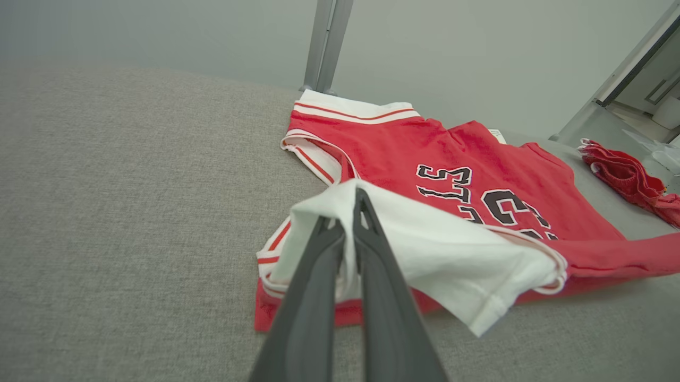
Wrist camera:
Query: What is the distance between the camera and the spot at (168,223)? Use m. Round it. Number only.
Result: 0.17
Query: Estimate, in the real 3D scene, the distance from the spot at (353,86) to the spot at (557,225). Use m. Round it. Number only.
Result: 0.58
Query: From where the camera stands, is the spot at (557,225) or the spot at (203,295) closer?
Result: spot at (203,295)
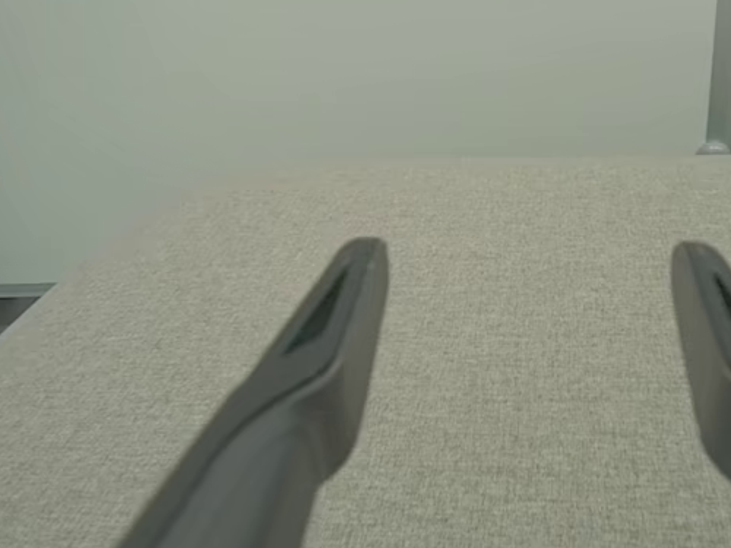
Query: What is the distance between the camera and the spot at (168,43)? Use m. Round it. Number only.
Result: 0.81
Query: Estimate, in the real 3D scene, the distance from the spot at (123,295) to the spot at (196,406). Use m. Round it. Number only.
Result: 0.12
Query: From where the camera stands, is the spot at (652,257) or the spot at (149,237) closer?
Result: spot at (652,257)
